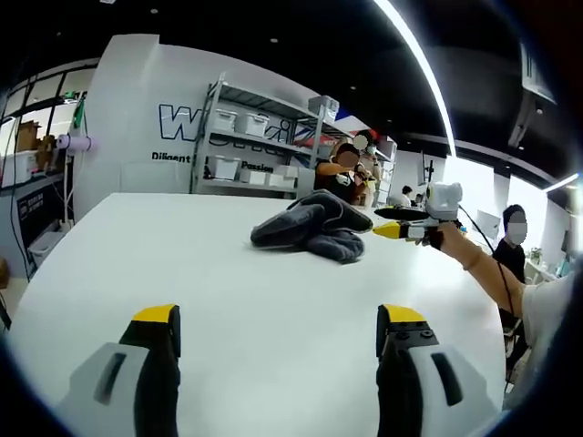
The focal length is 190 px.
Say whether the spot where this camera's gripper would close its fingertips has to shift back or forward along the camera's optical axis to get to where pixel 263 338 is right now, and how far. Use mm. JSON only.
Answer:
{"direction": "forward", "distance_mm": 56}

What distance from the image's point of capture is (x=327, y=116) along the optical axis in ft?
10.025

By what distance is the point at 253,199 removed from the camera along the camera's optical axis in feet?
3.314

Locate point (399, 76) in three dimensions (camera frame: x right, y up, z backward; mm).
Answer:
(1955, 2488, -2206)

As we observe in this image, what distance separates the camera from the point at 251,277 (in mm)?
300

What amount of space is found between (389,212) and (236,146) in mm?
2902

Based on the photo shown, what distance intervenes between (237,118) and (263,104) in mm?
595

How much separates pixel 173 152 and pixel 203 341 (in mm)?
2745

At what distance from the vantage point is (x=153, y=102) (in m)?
1.739

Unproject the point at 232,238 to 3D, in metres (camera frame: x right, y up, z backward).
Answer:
(-0.130, -0.043, -0.447)

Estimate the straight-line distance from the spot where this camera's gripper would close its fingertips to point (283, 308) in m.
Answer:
0.133

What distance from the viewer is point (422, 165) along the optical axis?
5.833 feet

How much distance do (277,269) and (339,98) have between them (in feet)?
14.985

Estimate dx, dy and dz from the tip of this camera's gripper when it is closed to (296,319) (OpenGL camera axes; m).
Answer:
(0.015, -0.075, -0.096)

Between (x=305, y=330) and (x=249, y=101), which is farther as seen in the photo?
(x=249, y=101)

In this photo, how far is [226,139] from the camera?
105.25 inches

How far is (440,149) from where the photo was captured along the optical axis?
4.462 metres

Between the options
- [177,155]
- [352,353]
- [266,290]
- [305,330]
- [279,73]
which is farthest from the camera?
[279,73]

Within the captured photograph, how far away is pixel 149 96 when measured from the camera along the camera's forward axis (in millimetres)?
1657

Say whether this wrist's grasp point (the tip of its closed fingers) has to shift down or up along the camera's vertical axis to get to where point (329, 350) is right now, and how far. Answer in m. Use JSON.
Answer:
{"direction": "down", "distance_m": 0.093}

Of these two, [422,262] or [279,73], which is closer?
[422,262]

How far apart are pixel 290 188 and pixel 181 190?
156.3 cm

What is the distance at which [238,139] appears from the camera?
109.13 inches

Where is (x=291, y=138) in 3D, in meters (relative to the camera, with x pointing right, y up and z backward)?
(0.079, 1.595, -3.553)

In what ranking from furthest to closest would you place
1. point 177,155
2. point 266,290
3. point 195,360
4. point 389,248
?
1. point 177,155
2. point 389,248
3. point 266,290
4. point 195,360

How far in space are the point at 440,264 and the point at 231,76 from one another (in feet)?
10.883

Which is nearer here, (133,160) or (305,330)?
(305,330)
